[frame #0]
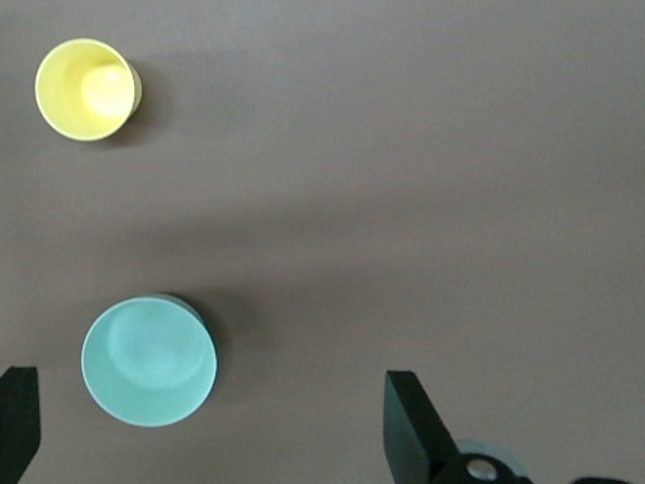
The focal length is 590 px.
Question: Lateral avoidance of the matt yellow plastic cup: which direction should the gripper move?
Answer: Right

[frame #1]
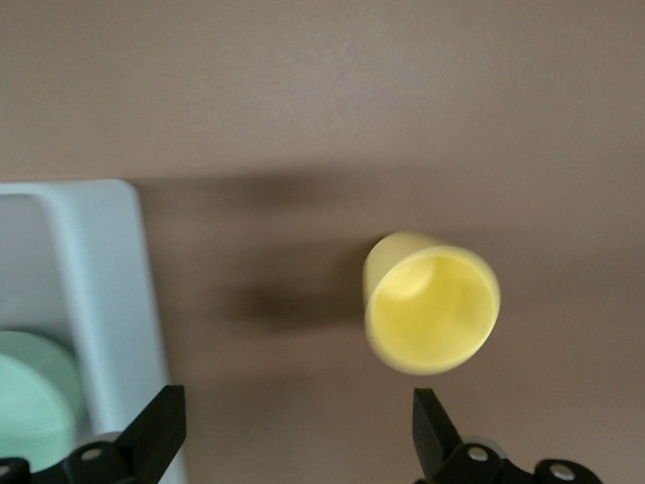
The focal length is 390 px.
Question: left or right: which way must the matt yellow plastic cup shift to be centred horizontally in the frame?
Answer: Left

